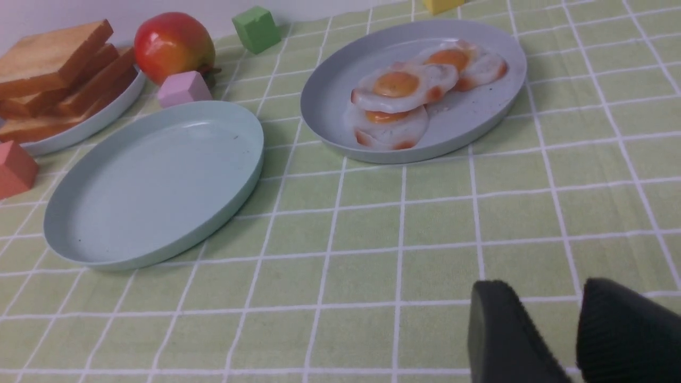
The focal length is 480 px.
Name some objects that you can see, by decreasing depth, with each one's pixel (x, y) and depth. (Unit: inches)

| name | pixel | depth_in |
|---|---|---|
| green cube | [257, 31] | 21.1 |
| toast slice | [21, 131] | 20.4 |
| toast slice | [83, 97] | 19.9 |
| white plate | [100, 120] | 19.7 |
| toast slice | [37, 63] | 19.4 |
| toast slice | [32, 106] | 18.9 |
| red toy apple | [166, 44] | 18.5 |
| red cube | [18, 171] | 18.0 |
| pink cube | [186, 87] | 17.9 |
| gray plate | [325, 96] | 17.4 |
| light green plate | [162, 184] | 16.3 |
| toy fried egg | [477, 66] | 16.0 |
| toy fried egg | [398, 88] | 15.2 |
| toy fried egg | [377, 131] | 15.0 |

